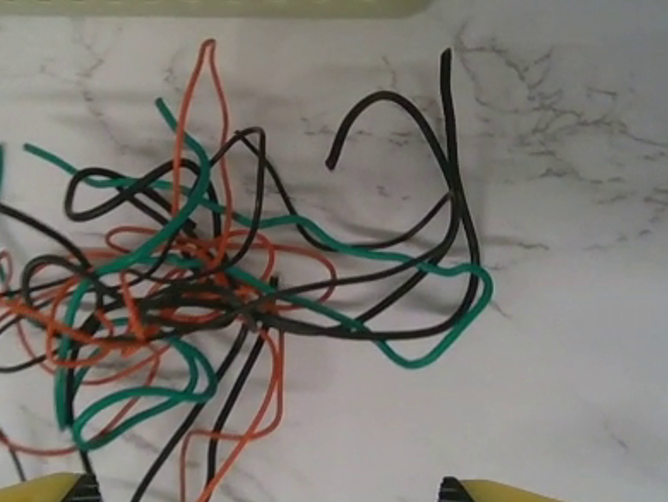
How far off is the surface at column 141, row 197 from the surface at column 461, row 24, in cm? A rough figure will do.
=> 12 centimeters
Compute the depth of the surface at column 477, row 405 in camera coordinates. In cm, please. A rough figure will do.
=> 21 centimeters
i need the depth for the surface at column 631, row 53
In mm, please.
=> 209 millimeters
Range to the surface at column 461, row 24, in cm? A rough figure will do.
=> 22 centimeters
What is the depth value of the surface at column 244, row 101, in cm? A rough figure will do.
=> 23 centimeters
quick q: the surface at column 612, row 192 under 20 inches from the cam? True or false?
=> True
